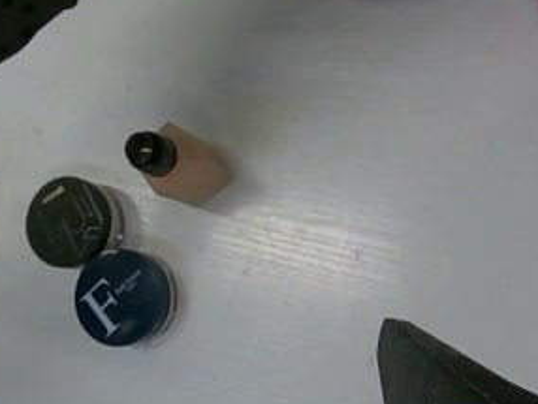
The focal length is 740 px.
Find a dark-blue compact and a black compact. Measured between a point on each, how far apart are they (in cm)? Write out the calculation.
Dark-blue compact: pixel (123, 297), depth ≈ 47.1 cm
Black compact: pixel (72, 217), depth ≈ 49.1 cm
Offset across the image ≈ 6.3 cm
Depth offset = 49.1 − 47.1 = 2.0 cm
Total distance = √(offset across the image² + depth offset²) = √(6.3² + 2.0²) = 6.6 cm
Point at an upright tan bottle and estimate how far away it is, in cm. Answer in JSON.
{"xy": [179, 158], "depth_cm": 41.9}
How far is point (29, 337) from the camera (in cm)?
52.7
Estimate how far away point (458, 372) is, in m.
0.109
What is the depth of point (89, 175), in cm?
52.0
